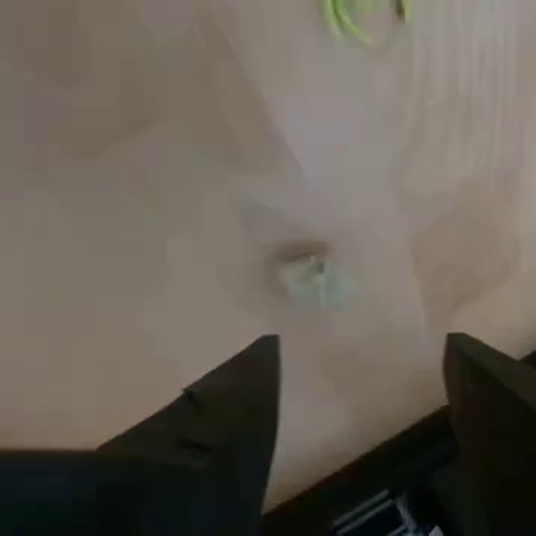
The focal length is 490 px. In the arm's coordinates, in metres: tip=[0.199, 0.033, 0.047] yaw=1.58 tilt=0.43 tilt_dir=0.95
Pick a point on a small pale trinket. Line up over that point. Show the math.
Small pale trinket: at (308, 279)
Going straight down, the gripper lands at: (290, 236)
Gap right in the picture ≈ 0.007 m
Gap up in the picture ≈ -0.018 m
Picture right, in the arm's axes = (cos(yaw), sin(yaw)) = (cos(1.58), sin(1.58)) = (-0.009, 1.000)
Picture up, in the arm's axes = (-sin(yaw), cos(yaw)) = (-1.000, -0.009)
Move = gap right * picture right + gap up * picture up = 0.007 * (-0.009, 1.000) + (-0.018) * (-1.000, -0.009) = (0.018, 0.007) m
Goal = tip + move = (0.199, 0.033) + (0.018, 0.007) = (0.217, 0.040) m
Distance to move = sqrt(0.018^2 + 0.007^2) = 0.019 m
Lined up already (within 0.02 m)? 0.019 < 0.02, so yes
